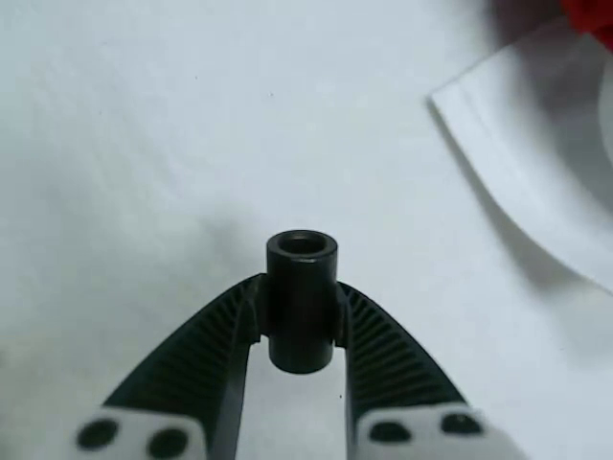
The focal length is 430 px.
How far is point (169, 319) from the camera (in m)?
0.174
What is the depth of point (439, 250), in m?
0.165
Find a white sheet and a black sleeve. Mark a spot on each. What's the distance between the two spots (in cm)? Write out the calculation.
White sheet: pixel (536, 163), depth: about 15.8 cm
Black sleeve: pixel (302, 288), depth: about 11.9 cm
Offset in the image plane: about 9.3 cm
Depth offset = 15.8 - 11.9 = 3.9 cm
Straight-line distance = sqrt(offset in the image plane^2 + depth offset^2) = sqrt(9.3^2 + 3.9^2) = 10.1 cm
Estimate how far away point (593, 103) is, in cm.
15.4
